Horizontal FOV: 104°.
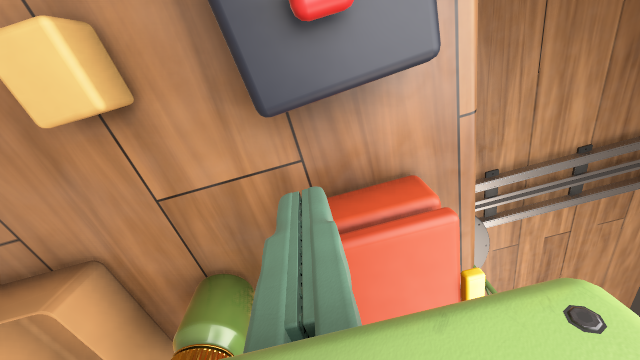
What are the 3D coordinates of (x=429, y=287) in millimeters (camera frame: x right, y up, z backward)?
(87, -85, -200)

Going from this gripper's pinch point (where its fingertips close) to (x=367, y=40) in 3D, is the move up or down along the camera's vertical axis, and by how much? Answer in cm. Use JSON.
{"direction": "up", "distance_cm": 8.5}

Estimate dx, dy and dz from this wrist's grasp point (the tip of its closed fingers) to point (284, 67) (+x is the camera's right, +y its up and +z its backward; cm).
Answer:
(-1.2, 7.1, 0.1)

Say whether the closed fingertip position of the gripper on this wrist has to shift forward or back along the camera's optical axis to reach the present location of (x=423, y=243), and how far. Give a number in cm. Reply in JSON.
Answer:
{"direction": "forward", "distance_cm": 3.3}

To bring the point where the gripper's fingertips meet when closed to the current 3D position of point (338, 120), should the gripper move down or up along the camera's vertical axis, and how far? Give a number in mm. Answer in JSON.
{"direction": "up", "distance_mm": 56}

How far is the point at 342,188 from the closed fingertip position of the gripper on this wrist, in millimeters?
98

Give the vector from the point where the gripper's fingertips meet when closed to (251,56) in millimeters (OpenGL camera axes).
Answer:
(-30, 75, 5)

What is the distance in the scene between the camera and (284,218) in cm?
10.5

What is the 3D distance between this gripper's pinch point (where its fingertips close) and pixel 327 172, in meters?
0.088

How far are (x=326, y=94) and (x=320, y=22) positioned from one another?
0.124 feet

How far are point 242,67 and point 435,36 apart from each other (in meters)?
0.112

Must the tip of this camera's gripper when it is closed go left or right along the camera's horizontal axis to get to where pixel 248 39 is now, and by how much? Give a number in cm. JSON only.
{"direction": "left", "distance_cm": 3.1}

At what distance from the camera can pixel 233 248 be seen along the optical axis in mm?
262

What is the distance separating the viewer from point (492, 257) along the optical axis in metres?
1.389

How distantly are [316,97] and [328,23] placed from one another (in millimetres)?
39

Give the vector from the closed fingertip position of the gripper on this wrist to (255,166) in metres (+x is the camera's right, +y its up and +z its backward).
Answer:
(-0.049, 0.018, -0.078)

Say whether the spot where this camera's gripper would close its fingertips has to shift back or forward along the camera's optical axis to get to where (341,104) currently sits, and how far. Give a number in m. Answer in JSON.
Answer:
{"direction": "forward", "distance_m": 0.059}

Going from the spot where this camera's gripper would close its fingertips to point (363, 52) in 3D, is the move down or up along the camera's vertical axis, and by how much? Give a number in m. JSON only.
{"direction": "up", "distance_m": 0.079}

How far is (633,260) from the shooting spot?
1482mm

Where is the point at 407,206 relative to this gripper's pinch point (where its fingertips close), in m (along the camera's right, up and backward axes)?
(0.077, -0.015, -0.051)
